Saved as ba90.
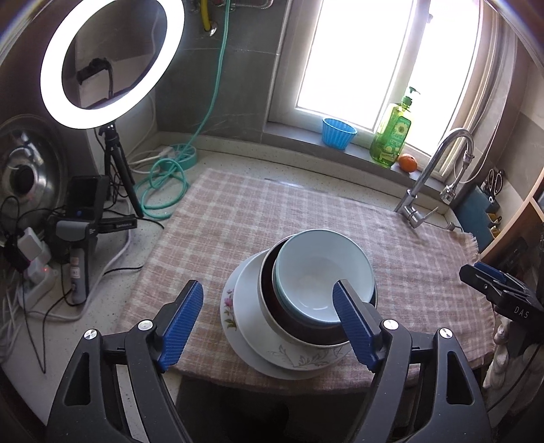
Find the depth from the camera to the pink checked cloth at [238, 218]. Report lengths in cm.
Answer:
39.8 cm
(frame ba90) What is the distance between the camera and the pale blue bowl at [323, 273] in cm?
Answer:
22.9 cm
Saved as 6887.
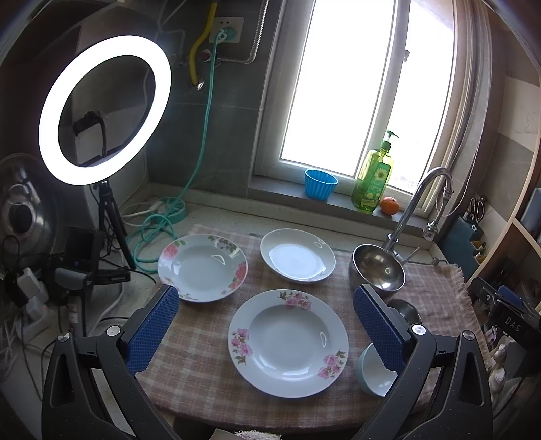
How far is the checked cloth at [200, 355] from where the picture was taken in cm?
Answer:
26.9 cm
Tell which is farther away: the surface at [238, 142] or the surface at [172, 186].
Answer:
The surface at [172, 186]
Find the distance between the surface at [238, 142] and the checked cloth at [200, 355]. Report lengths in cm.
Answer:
52.4 cm
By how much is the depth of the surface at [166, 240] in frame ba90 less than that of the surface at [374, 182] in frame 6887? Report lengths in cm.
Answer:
25.5 cm
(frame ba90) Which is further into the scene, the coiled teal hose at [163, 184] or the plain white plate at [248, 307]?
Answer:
The coiled teal hose
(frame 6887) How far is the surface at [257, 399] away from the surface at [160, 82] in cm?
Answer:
54.2 cm
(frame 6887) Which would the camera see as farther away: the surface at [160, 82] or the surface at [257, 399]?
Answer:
The surface at [160, 82]
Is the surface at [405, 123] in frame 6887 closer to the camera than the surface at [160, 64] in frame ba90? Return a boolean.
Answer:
False
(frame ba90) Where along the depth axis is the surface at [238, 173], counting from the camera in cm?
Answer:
55.1 cm
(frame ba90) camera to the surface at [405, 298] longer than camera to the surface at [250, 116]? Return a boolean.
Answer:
False
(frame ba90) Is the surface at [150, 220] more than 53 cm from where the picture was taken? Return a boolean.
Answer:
False
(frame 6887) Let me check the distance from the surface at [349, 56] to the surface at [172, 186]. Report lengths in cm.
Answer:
74.4 cm
